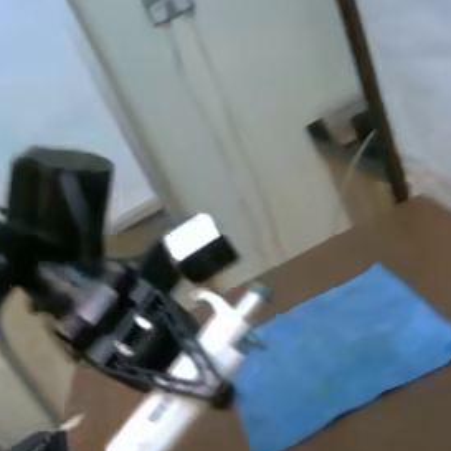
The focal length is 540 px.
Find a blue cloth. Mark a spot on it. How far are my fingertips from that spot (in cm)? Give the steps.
Where the fingertips would meet: at (274, 437), depth ≈ 9.9 cm
Blue cloth: at (362, 339), depth ≈ 77.3 cm
Forward = object depth − fingertip depth = 77.3 − 9.9 = 67.4 cm
Right of the fingertips ≈ 12.8 cm
Down from the fingertips ≈ 6.8 cm
Total distance = √(forward² + right² + down²) = √(67.4² + 12.8² + 6.8²) = 68.9 cm
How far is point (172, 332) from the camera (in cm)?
36.5
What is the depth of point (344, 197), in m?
1.89
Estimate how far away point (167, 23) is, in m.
1.61
